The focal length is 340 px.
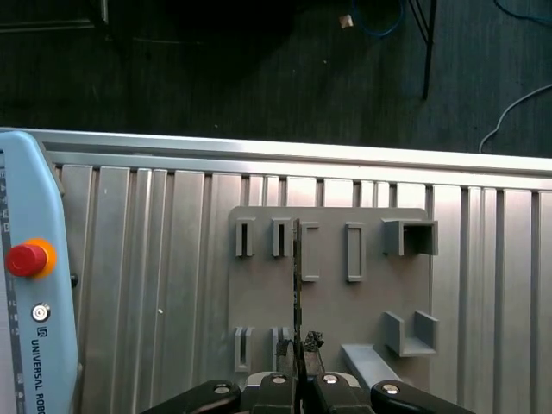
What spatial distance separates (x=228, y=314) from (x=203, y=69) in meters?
1.05

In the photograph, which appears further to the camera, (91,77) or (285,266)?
(91,77)

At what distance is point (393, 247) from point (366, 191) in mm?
66

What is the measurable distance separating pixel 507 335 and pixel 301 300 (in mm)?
224

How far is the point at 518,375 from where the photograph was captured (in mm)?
357

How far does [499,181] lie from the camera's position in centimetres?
37.0

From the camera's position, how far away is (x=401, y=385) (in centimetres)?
10.8

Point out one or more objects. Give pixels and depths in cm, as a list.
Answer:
- red stop button (27, 258): 29.2 cm
- grey fixture plate (363, 302): 35.2 cm

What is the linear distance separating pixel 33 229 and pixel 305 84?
1051 mm

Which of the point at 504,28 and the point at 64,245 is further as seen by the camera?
the point at 504,28

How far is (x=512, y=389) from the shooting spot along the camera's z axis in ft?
1.17

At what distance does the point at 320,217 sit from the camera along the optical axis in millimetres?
355

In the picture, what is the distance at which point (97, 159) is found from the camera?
357 millimetres

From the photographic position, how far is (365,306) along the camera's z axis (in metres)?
0.35

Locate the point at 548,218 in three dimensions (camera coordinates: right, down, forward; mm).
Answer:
(298, 8, 369)

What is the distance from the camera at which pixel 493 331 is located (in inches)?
14.15

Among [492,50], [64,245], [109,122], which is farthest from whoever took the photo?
[492,50]

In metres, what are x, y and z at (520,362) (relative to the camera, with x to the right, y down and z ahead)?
(0.260, 0.160, 0.358)
